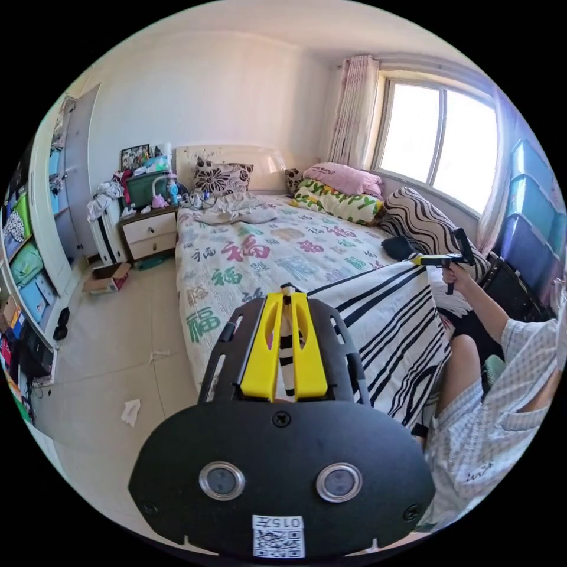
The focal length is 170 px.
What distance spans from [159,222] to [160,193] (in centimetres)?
35.1

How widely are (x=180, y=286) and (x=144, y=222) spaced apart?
119.6 centimetres

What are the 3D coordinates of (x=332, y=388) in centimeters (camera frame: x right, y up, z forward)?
(1.9, -4.2, 6.0)

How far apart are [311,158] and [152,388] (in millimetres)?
3240

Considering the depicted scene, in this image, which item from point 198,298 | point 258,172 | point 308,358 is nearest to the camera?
point 308,358

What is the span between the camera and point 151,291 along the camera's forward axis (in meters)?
1.150

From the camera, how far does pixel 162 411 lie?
0.554 m

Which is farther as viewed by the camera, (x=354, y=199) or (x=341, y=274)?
(x=354, y=199)

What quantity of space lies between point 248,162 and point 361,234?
66.67 inches

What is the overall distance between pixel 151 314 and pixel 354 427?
4.591 ft

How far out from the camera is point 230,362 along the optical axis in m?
0.070

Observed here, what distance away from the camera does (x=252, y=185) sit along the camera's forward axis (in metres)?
1.924

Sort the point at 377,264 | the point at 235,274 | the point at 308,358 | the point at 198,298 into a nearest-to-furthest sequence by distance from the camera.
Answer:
the point at 308,358
the point at 198,298
the point at 235,274
the point at 377,264

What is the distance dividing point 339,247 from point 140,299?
1567mm

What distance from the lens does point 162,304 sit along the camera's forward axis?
1.070m

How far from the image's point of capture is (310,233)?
1.049 metres

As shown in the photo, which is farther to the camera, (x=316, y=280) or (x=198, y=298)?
(x=316, y=280)

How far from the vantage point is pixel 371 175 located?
4.891ft

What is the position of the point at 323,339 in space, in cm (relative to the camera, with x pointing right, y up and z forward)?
(1.9, -2.6, 8.3)

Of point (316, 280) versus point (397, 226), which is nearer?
point (316, 280)

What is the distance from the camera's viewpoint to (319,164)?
1.741m

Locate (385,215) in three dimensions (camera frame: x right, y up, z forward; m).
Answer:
(1.061, 0.774, 1.476)

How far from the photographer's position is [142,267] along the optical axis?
1321 millimetres
